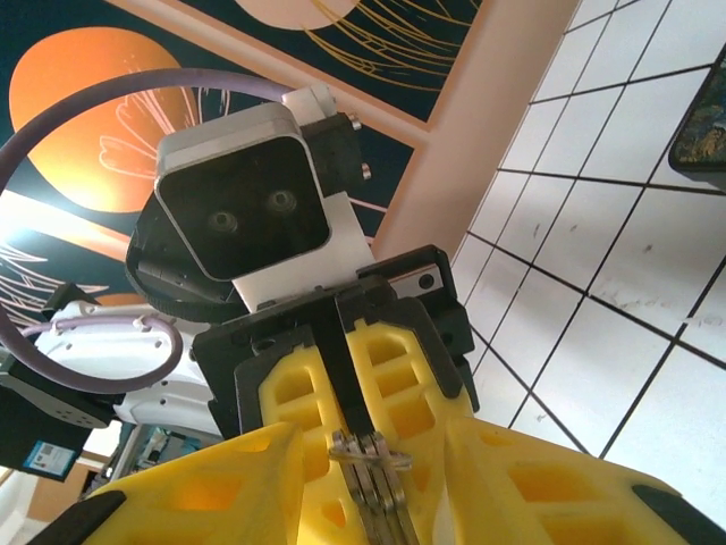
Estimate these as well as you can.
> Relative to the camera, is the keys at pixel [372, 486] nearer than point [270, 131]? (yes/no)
Yes.
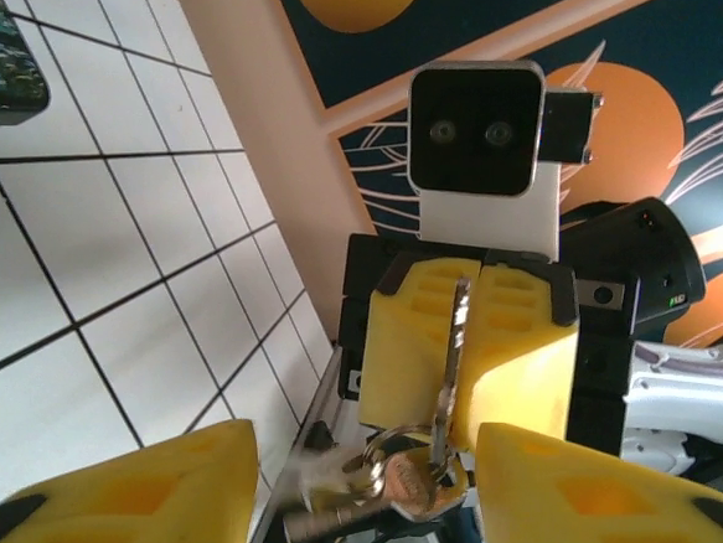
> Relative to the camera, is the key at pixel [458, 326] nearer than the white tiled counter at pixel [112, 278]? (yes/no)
Yes.
